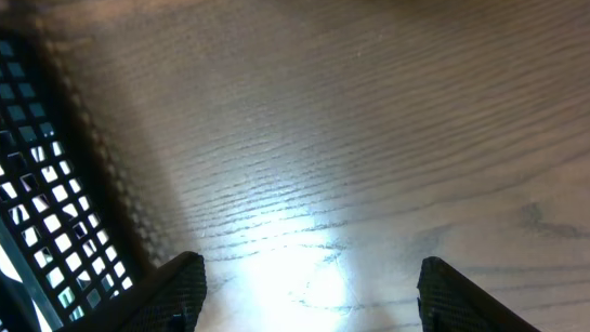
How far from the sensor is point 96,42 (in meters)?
0.218

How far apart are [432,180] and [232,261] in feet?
0.491

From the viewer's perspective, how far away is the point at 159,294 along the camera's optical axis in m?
0.071

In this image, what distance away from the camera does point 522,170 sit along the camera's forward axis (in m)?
0.219

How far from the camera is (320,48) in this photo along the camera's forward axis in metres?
0.209

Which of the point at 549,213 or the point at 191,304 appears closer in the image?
the point at 191,304

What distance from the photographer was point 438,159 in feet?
0.729

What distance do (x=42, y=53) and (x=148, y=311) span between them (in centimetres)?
22.5

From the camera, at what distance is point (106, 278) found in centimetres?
22.1

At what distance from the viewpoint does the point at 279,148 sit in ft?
0.750

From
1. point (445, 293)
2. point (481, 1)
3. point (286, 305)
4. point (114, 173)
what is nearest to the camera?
point (445, 293)

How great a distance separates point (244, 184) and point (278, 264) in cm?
6.4

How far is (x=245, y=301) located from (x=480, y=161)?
19.2 centimetres

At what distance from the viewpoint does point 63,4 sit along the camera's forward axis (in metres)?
0.214

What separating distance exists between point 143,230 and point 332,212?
0.134 meters

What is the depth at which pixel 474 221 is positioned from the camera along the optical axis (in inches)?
9.14

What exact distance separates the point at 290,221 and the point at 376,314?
0.096m

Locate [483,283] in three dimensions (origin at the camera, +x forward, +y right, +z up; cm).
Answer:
(24.5, 13.4, -8.4)

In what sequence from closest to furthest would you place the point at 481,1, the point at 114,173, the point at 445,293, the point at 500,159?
the point at 445,293 < the point at 481,1 < the point at 500,159 < the point at 114,173

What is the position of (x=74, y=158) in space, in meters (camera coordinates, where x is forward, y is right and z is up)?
(0.227, -0.140, 0.005)

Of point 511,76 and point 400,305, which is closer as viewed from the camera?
point 511,76

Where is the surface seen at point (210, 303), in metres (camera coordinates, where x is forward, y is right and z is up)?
(0.268, -0.063, -0.102)

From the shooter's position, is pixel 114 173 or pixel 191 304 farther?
pixel 114 173
